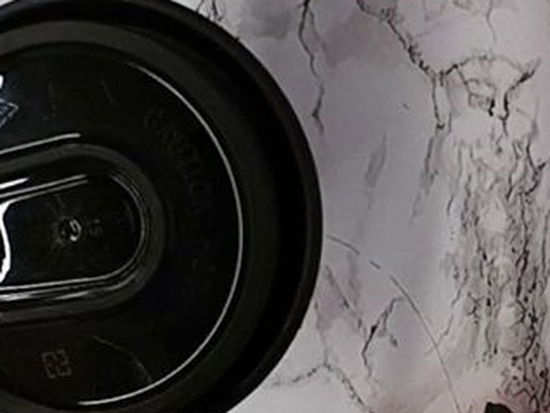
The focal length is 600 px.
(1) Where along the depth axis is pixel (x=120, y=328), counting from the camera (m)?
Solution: That's 0.099m.
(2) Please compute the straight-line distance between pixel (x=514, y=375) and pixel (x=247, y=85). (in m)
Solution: Approximately 0.195m.
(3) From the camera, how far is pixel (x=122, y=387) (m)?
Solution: Looks like 0.099m.
